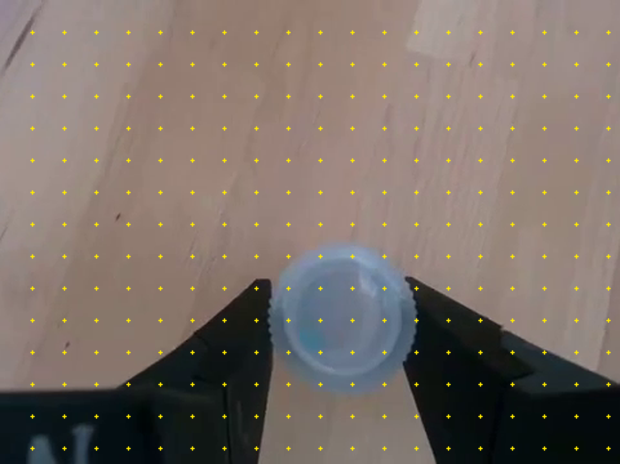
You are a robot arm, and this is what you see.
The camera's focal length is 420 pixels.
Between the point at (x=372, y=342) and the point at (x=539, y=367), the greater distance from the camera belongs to the point at (x=372, y=342).
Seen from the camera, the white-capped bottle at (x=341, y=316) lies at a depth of 3.5 inches.
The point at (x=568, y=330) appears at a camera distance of 5.9 inches.
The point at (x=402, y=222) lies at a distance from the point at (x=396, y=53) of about 2.7 inches.
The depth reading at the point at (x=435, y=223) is 6.1 inches.
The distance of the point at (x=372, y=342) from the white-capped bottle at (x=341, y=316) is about 0.3 inches.
